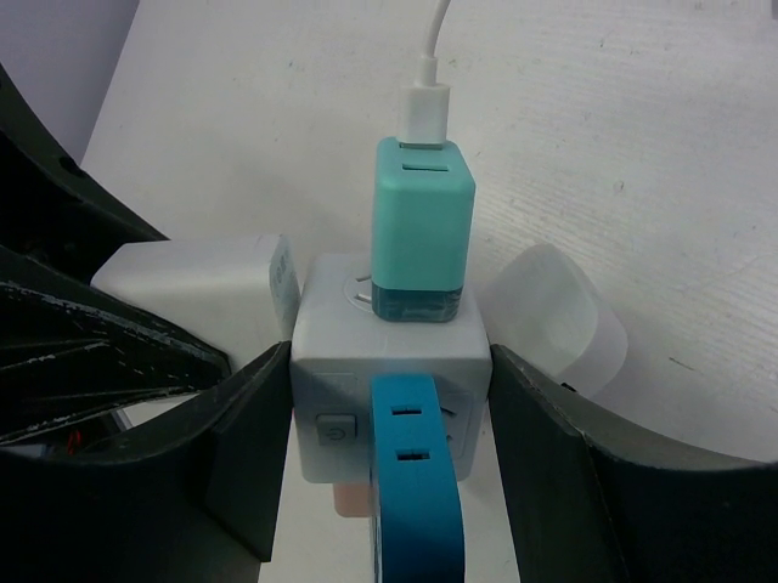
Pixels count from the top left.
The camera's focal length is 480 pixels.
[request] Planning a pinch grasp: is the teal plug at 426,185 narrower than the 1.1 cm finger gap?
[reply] no
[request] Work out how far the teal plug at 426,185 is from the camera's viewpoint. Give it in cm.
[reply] I'd say 11.7 cm.
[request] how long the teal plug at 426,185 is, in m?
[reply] 0.049 m or so.
